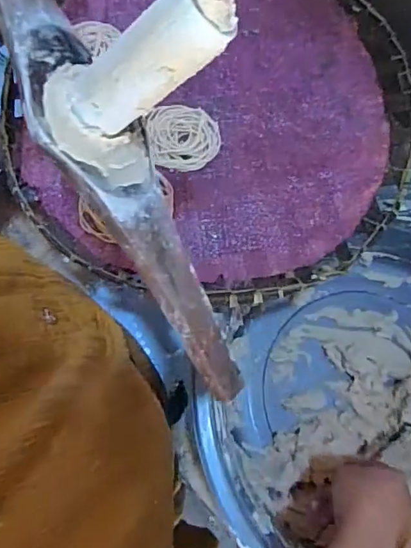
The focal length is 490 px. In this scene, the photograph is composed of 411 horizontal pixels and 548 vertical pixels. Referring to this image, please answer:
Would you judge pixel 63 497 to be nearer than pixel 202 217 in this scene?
Yes

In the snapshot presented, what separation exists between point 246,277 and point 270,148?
5.04 inches

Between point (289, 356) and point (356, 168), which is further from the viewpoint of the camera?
point (289, 356)

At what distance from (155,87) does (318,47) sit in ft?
1.08

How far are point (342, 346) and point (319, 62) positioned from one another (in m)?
0.33

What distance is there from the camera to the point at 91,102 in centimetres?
22.8

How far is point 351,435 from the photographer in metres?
0.58

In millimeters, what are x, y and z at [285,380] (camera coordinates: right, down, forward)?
(97, 127, 599)

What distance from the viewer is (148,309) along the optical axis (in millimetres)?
625

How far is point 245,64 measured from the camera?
1.560 ft

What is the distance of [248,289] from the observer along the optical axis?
1.334 feet

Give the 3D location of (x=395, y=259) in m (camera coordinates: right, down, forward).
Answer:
(0.243, -0.018, 0.629)

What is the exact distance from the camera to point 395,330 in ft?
2.04

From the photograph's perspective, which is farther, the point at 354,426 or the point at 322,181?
the point at 354,426

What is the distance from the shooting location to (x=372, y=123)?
17.75 inches

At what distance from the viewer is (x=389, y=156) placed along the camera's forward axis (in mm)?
446

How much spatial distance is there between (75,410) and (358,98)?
1.232 ft

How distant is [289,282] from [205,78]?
216 millimetres

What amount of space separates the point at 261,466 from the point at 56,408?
0.36m

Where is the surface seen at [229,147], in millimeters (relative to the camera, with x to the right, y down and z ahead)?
(22, -117, 448)

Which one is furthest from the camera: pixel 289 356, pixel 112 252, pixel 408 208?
pixel 289 356

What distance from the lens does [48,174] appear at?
42.7 cm

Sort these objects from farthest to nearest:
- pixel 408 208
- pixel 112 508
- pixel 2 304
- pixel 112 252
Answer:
pixel 408 208, pixel 112 252, pixel 2 304, pixel 112 508
